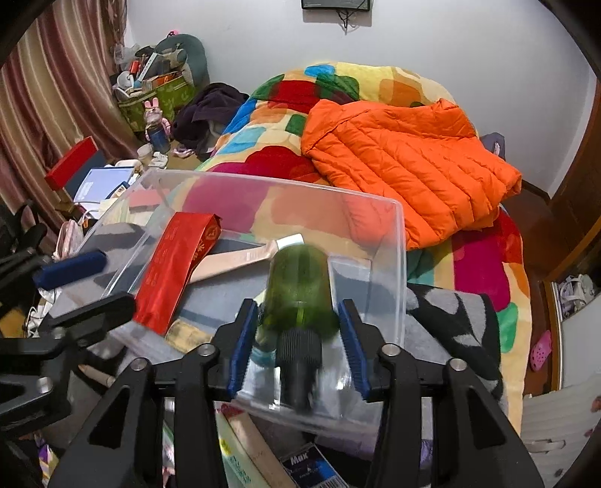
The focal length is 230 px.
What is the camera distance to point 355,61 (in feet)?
3.551

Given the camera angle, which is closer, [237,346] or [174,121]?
[237,346]

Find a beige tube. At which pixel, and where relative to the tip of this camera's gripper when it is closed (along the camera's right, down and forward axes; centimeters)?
[233, 259], offset (-5.7, -2.7, 7.8)

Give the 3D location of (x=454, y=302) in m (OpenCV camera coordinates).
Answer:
(0.159, 0.053, 0.189)

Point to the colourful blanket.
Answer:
(271, 124)

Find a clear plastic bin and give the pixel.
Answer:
[398, 263]

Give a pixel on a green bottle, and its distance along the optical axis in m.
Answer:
(298,292), 0.126 m

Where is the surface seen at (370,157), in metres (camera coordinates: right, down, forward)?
(0.138, -0.168, 0.387)

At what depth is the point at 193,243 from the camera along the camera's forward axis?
0.675ft

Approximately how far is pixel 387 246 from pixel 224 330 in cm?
13.1

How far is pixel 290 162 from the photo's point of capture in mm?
444

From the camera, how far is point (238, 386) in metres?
0.070

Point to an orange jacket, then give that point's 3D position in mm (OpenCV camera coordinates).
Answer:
[406, 161], at (192, -151, 350)

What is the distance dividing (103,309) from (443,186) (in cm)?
42.5

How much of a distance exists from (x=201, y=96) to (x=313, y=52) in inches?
34.13

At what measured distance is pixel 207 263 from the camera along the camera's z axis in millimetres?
207

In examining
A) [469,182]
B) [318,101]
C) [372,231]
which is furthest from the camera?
[318,101]

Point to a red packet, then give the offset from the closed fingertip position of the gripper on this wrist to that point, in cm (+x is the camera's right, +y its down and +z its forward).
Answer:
[173,269], offset (-11.5, -1.8, 6.6)

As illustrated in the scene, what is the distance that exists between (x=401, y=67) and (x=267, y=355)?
1647 millimetres

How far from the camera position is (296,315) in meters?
0.117

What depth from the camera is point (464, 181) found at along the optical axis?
30.0 cm

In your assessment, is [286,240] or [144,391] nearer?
[144,391]

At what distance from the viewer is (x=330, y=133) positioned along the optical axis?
0.431 metres
